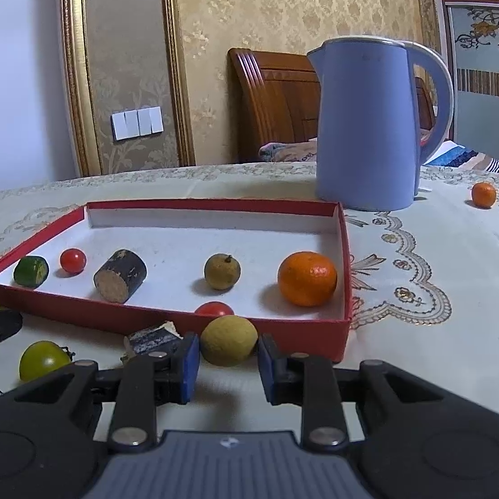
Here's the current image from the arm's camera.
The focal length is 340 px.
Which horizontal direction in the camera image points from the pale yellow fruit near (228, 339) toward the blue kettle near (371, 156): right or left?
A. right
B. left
A
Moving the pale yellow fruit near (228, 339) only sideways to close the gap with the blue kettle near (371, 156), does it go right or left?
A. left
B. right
B
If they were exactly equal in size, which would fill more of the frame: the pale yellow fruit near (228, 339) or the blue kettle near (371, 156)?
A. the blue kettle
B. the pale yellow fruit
B
